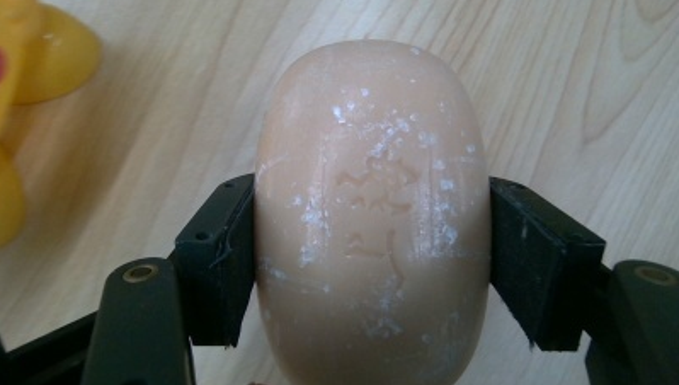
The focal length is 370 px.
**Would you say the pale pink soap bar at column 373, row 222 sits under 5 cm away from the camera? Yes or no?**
no

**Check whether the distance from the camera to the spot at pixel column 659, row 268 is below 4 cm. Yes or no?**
no

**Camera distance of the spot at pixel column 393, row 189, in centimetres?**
7.1 cm

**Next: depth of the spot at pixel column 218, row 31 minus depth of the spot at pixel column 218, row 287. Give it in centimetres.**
6.3 cm

